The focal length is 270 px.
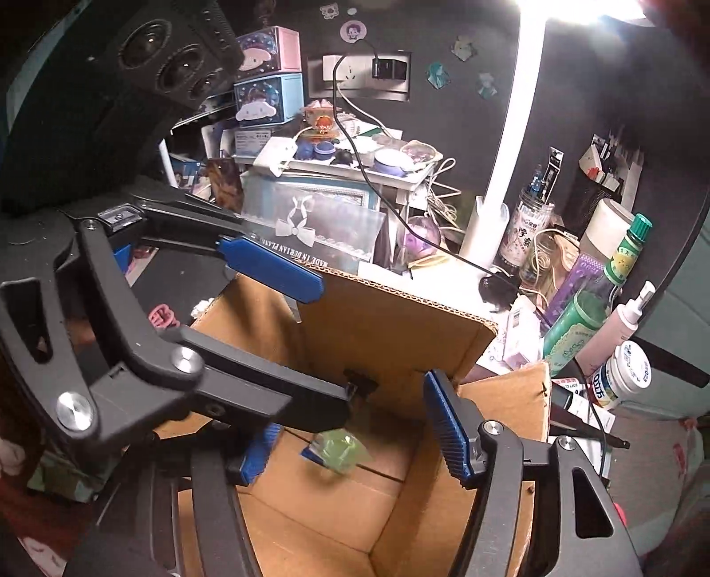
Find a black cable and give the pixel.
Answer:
[372,187]

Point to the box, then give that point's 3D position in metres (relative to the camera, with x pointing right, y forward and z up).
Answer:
[391, 328], at (0.023, 0.168, -0.016)

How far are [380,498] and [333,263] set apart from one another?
29.4 centimetres

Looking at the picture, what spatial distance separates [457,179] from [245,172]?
383 millimetres

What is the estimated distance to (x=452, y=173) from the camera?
43.3cm

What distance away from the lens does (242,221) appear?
144 millimetres

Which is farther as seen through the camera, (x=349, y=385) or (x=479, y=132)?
(x=479, y=132)

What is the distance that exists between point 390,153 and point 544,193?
0.256 meters

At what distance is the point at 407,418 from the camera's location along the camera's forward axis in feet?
0.847

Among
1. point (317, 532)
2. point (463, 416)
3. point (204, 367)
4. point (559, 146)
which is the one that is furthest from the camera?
point (559, 146)

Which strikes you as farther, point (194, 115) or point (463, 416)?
point (194, 115)

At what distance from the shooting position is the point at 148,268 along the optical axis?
0.445m

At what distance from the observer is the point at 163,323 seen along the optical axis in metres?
0.317

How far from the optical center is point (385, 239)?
0.380 meters

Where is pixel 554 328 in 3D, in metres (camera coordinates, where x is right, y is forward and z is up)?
(0.235, 0.257, -0.030)

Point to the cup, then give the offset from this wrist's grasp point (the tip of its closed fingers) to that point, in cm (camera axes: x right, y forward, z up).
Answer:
(339, 450), offset (-1.4, 8.3, -9.2)

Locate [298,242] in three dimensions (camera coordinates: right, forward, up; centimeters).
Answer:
(-8.0, 38.2, 8.7)

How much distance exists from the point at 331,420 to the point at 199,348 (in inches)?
1.72

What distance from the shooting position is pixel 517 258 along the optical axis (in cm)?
39.9

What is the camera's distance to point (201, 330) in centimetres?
13.5
